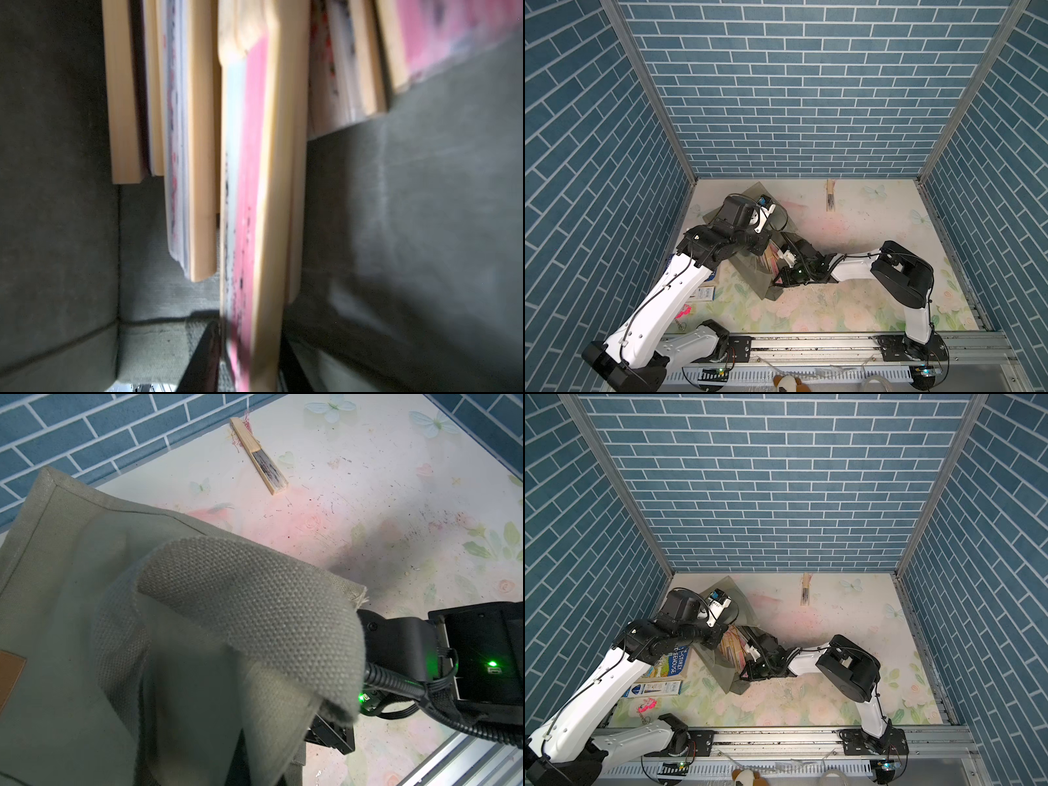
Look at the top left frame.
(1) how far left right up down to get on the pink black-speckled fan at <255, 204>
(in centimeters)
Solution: 0.5 to the right, 6.1 up
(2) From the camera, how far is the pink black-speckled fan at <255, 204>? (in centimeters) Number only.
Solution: 5.9
